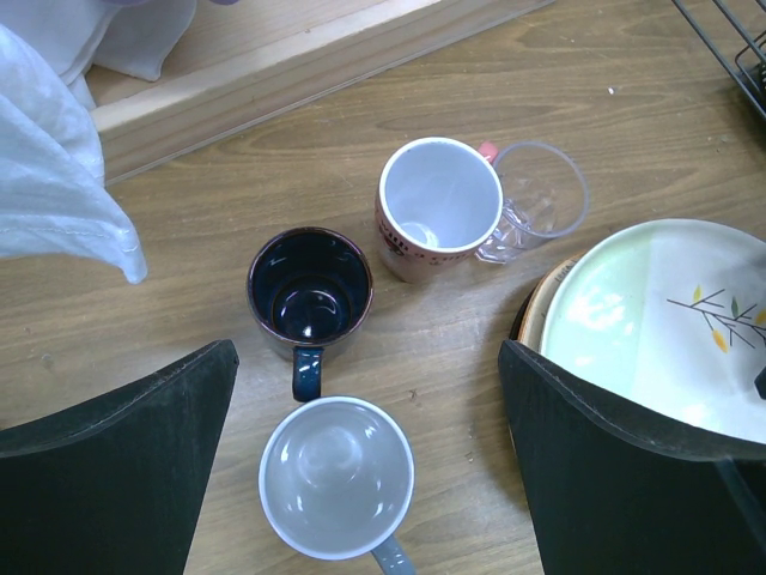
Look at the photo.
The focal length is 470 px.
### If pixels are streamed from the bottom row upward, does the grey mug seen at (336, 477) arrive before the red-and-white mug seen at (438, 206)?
Yes.

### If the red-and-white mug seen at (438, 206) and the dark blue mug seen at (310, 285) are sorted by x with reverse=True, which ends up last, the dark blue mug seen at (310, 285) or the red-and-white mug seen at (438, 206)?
The dark blue mug.

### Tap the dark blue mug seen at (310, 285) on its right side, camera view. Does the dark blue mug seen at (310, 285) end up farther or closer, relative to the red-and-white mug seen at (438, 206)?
Farther.

